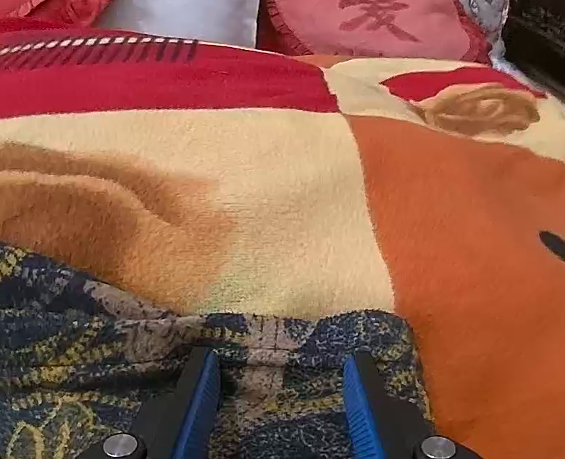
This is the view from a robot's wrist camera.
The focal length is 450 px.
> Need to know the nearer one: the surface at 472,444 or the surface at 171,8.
the surface at 472,444
